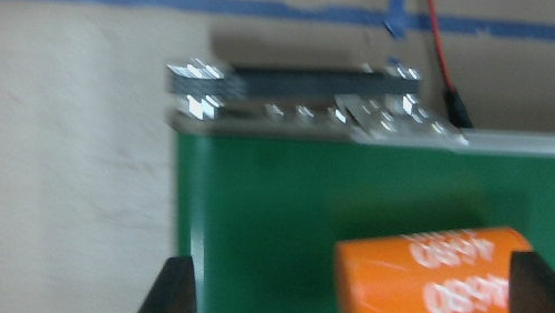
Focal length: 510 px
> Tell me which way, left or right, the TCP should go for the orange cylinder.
right
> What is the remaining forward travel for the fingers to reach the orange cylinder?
4.9cm
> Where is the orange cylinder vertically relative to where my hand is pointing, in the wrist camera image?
3.4cm down
